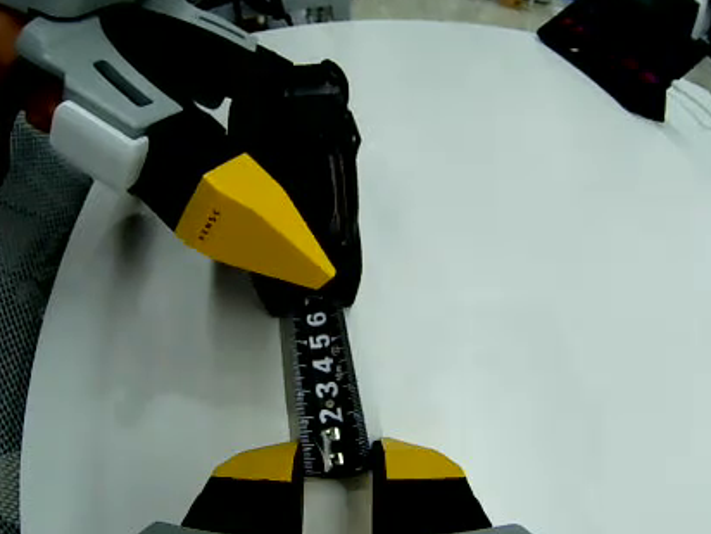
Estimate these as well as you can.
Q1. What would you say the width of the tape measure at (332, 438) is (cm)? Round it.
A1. 2 cm

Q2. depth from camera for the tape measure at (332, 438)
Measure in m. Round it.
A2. 0.11 m

